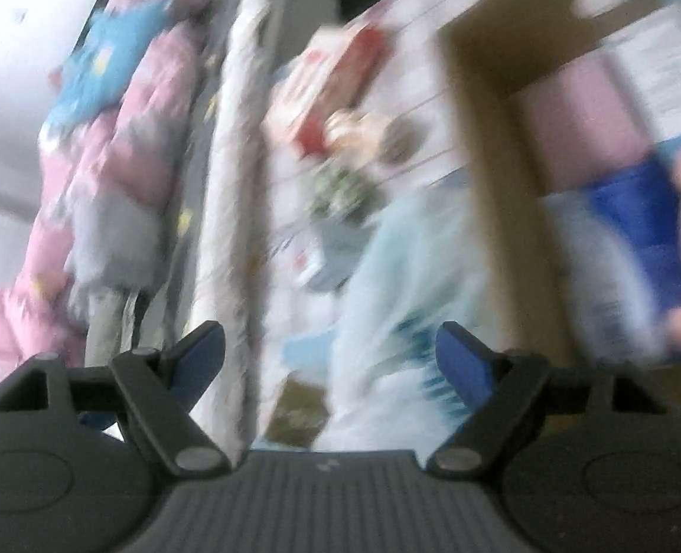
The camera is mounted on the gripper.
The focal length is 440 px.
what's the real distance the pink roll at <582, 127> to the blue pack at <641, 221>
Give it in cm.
approximately 9.5 cm
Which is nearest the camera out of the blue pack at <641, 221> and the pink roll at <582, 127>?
the blue pack
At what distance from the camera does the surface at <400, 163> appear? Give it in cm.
approximately 44.1 cm
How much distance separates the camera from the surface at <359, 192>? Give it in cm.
approximately 44.1 cm
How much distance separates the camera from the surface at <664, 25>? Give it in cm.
approximately 21.8 cm
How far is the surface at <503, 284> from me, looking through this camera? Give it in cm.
approximately 20.0 cm
